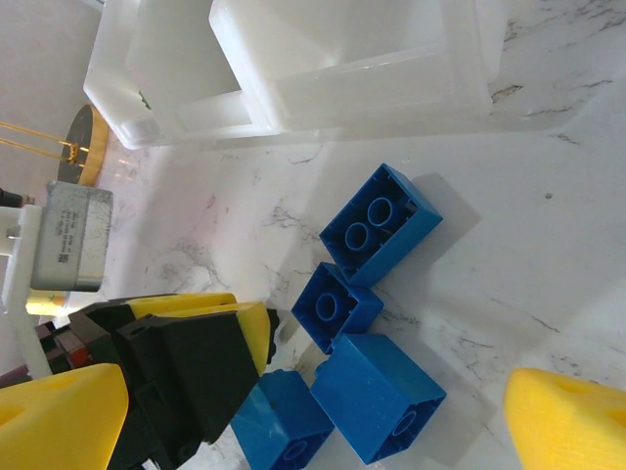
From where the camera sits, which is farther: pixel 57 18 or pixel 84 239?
pixel 57 18

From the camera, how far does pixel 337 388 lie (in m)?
0.16

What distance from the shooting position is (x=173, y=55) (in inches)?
11.12

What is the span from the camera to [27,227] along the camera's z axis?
140 millimetres

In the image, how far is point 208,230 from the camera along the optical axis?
309 mm

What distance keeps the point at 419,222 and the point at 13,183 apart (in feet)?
2.38

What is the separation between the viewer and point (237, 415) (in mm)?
196

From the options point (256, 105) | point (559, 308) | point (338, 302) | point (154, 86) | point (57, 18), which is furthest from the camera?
point (57, 18)

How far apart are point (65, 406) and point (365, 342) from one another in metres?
0.11

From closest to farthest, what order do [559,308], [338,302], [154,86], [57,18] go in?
[559,308] → [338,302] → [154,86] → [57,18]

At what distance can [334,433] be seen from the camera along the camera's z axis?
7.57 inches

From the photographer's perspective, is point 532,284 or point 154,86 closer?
point 532,284

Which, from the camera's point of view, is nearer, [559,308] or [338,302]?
[559,308]

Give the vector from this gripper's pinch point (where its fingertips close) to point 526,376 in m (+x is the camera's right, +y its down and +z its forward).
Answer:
(0.047, -0.005, -0.008)

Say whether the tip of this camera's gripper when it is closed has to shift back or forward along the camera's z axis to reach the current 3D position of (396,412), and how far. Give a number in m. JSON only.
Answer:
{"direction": "forward", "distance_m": 0.045}

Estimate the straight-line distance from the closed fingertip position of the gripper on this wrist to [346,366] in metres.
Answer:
0.07

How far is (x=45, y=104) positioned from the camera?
0.66 metres

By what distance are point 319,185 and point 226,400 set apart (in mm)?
128

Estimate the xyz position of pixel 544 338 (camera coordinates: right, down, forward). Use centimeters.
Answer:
(8.4, 3.6, 13.8)

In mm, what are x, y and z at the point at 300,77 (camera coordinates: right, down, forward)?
(-6, -78, 187)

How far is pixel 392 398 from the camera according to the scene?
0.459ft

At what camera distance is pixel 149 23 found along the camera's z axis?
0.877ft

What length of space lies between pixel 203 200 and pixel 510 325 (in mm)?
251

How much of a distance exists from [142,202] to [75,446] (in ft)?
1.22

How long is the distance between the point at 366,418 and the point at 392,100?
0.13 m

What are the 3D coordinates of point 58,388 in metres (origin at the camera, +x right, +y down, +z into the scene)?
(-0.051, 0.030, 0.077)

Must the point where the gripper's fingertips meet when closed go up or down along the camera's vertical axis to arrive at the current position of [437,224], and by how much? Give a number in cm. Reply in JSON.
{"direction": "up", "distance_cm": 4.2}
